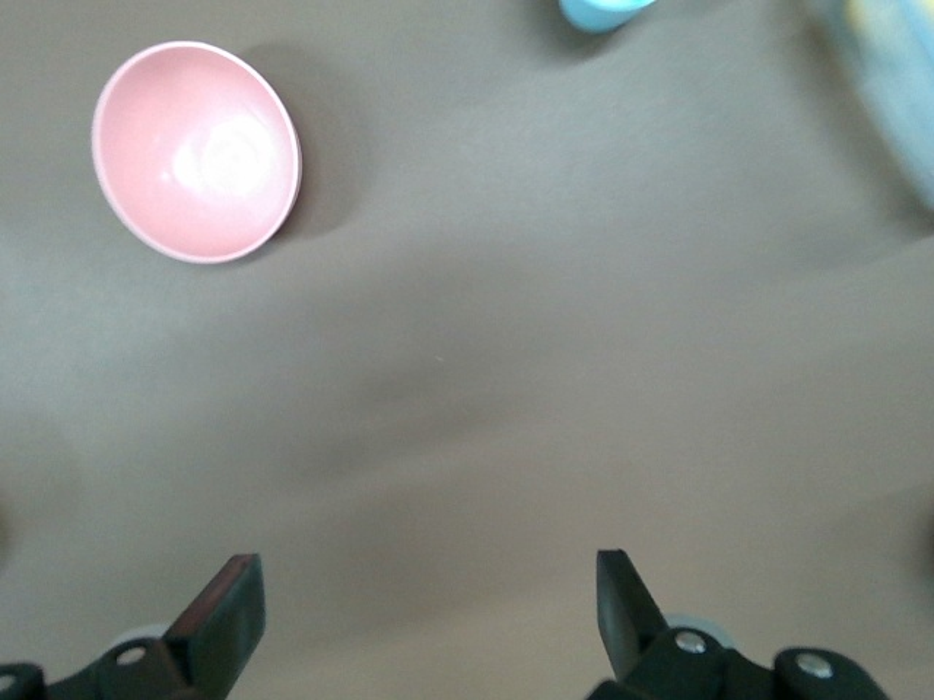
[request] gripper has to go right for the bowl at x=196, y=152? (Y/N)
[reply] N.
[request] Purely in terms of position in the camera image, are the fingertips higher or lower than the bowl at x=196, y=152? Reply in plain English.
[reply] The fingertips are lower in the camera image.
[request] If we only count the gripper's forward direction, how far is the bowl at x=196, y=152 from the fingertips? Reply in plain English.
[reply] About 26.1 cm, forward only.
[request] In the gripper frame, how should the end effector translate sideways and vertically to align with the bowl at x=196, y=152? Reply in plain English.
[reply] Move 18.3 cm to the left and 17.4 cm up.
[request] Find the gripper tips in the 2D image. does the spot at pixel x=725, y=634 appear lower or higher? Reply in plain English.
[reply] In the 2D image, the spot at pixel x=725, y=634 appears lower than the gripper tips.
